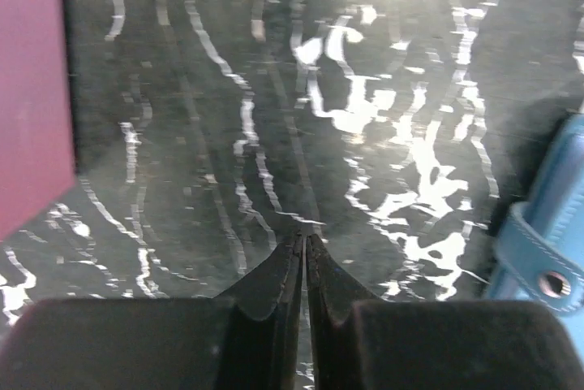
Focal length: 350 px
**From the jaws, how far left or right is the blue case at column 576, row 248? Use m.**
right 0.108 metres

